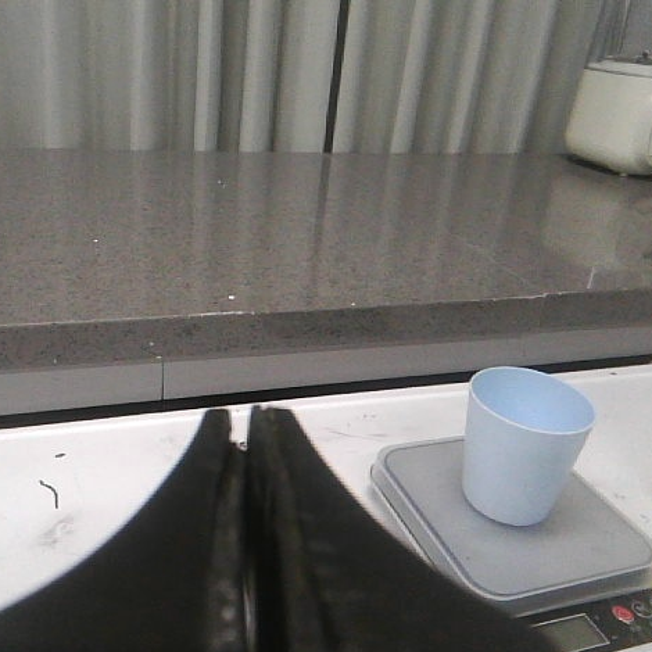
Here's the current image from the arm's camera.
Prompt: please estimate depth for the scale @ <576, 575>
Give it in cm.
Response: about 41.6 centimetres

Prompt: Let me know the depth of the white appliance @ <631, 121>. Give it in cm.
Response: about 112.5 centimetres

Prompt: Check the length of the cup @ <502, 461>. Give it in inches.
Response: about 4.0 inches

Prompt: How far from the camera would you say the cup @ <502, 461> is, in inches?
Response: about 16.7 inches

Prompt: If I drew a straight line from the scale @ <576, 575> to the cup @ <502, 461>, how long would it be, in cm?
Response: about 7.9 centimetres

